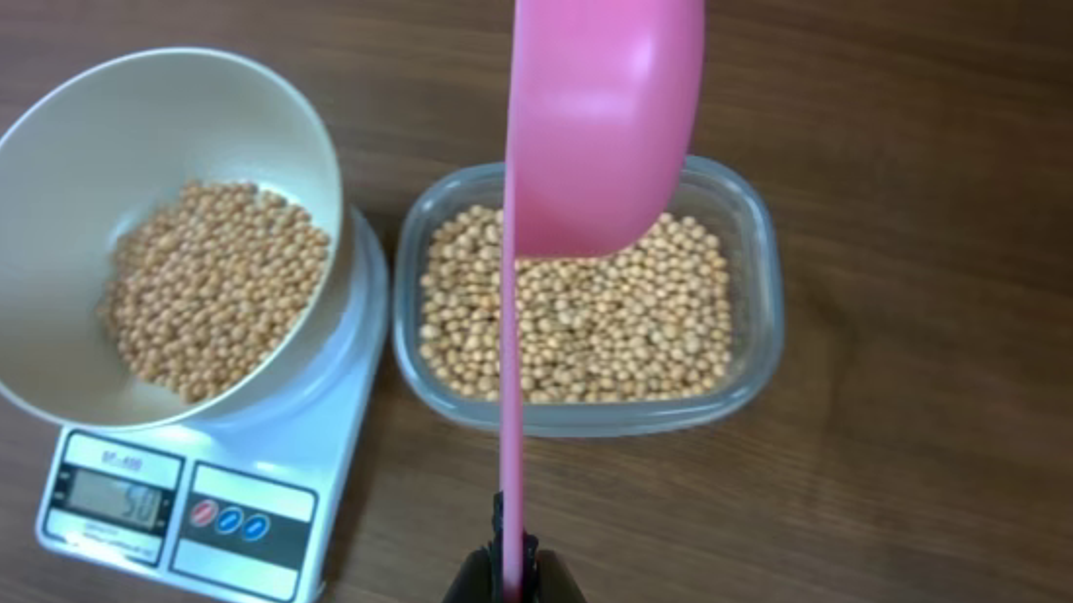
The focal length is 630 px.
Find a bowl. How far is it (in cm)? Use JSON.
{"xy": [174, 116], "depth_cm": 30.0}
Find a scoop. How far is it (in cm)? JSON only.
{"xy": [607, 51], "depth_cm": 11.0}
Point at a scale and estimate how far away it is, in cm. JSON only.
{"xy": [192, 504], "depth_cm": 31.1}
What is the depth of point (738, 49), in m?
0.37
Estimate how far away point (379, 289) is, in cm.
32.5
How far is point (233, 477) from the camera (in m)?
0.31
